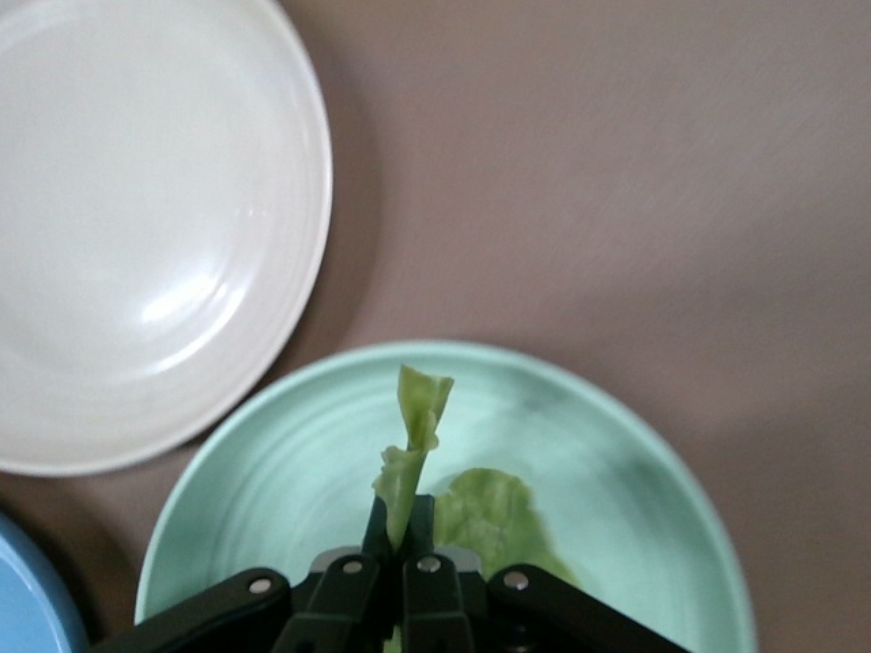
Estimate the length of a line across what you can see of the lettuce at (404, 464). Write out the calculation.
Real size ≈ 4.3 cm
Edge pixels: (387, 531), (427, 374)
Size in pixels = sqrt((427 - 387)^2 + (531 - 374)^2) = 162 px
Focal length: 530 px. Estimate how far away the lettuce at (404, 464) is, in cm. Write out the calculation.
Distance from the camera = focal length * real size / size in pixels = 530 * 4.3 / 162 = 14.1 cm
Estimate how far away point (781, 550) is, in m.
0.18
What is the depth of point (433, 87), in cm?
19.6
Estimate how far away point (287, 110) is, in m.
0.19
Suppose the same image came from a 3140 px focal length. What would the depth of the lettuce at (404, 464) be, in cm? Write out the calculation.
Distance from the camera = focal length * real size / size in pixels = 3140 * 4.3 / 162 = 83.3 cm
